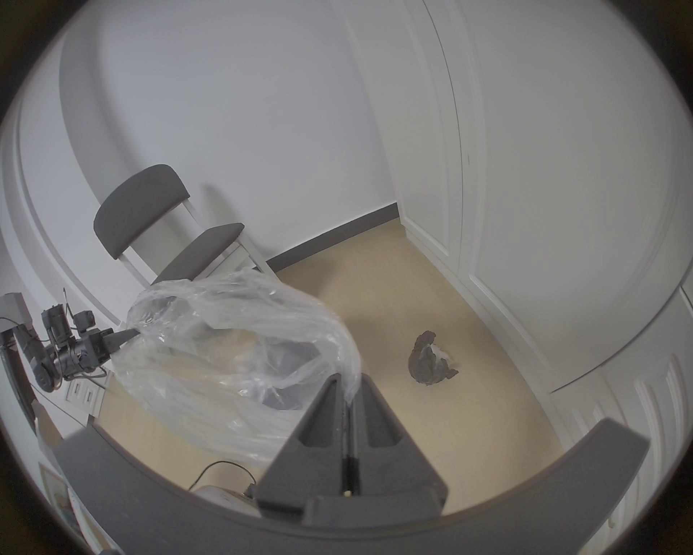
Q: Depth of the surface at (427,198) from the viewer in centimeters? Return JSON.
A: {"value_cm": 50.1}
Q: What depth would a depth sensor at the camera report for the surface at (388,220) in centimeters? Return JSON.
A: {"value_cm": 102.1}
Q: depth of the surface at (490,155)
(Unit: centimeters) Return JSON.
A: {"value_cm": 22.5}
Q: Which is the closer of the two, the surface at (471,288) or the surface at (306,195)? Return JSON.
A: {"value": "surface at (471,288)"}
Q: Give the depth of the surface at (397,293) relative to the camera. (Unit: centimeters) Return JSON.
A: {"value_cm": 67.0}
